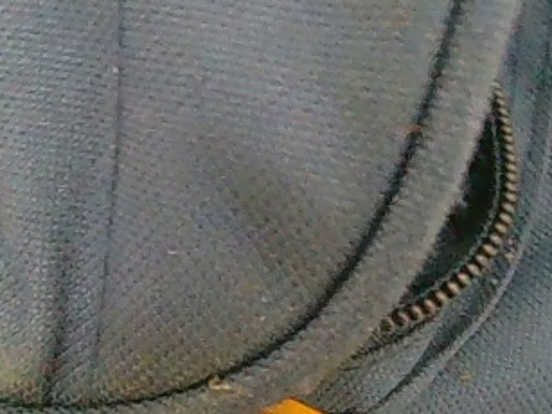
Along the viewing direction, how far away is the surface at (223,400)? -> Estimated at 0.070 metres.
How far away does the surface at (74,238) sit from the point where this was shot? -> I'd say 0.072 metres.
camera to the surface at (117,94) distance pls -> 0.072 metres or so.
Please verify whether the lens is less than 0.04 metres from the surface at (18,125). -> Nope.
